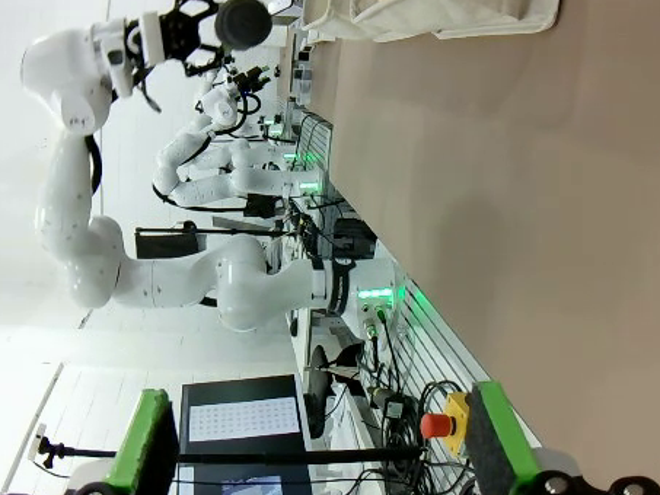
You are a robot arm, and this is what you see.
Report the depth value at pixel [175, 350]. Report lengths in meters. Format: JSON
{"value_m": 4.36}
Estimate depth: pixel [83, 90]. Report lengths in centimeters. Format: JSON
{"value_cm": 73}
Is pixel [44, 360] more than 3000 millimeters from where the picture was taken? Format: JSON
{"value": true}
